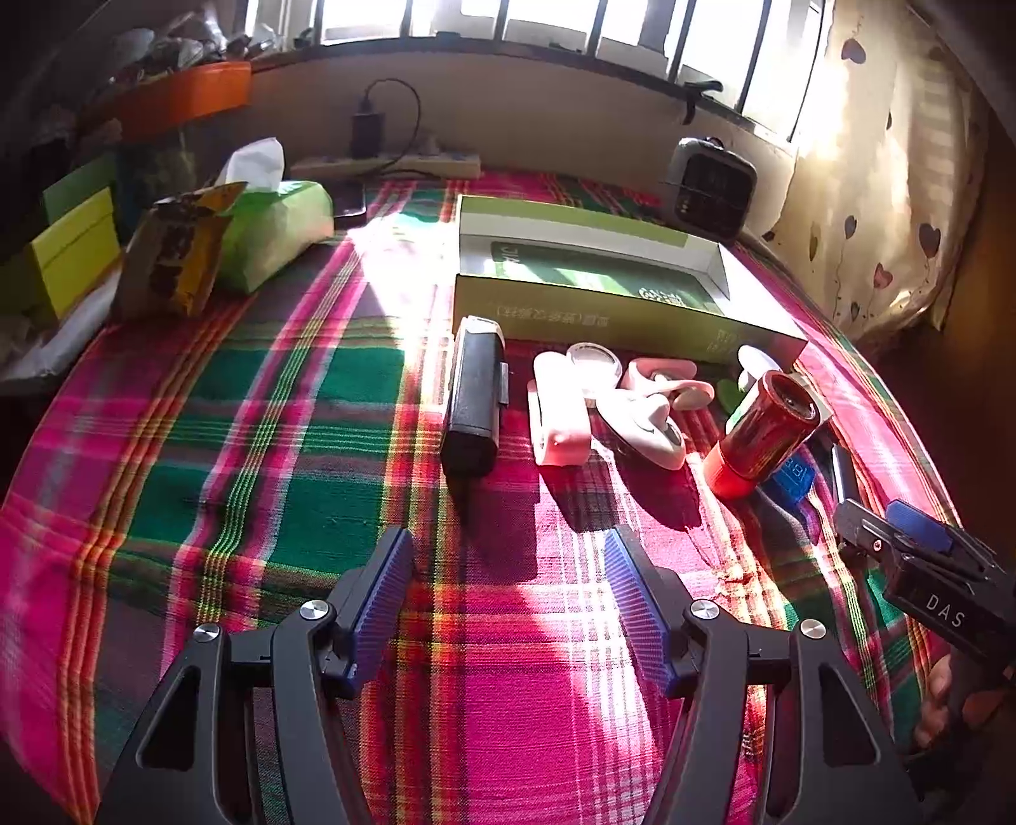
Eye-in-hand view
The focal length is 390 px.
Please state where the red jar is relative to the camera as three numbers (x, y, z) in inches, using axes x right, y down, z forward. (3.9, 0.0, 5.1)
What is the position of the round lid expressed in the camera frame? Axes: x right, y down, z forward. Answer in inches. (1.6, -1.2, 6.9)
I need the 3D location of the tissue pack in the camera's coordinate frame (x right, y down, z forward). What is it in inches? (-5.9, -5.5, 7.9)
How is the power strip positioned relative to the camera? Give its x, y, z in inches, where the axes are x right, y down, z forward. (-2.6, -13.3, 16.1)
